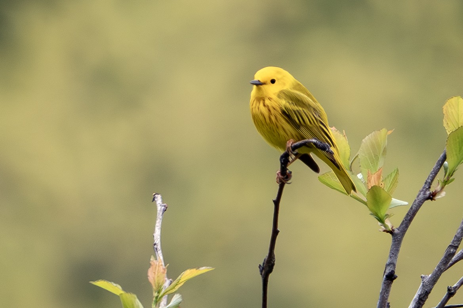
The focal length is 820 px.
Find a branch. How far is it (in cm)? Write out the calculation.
Position in the image: (158, 239)
Edge pixels: (157, 193), (163, 307)
Size in the image = sqrt((163 - 157)^2 + (307 - 193)^2) = 114 px
True size: about 8.7 cm
Depth = focal length * true size / size in the image = 820 * 8.7 / 114 = 62.6 cm
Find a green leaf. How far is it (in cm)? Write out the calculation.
Position in the image: (185, 278)
Edge pixels: (159, 296), (208, 266)
Size in the image = sqrt((208 - 159)^2 + (296 - 266)^2) = 57 px
True size: about 4.0 cm
Depth = focal length * true size / size in the image = 820 * 4.0 / 57 = 57.5 cm
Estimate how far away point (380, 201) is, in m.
0.582
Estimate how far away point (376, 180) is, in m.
0.610
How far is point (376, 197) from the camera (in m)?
0.581
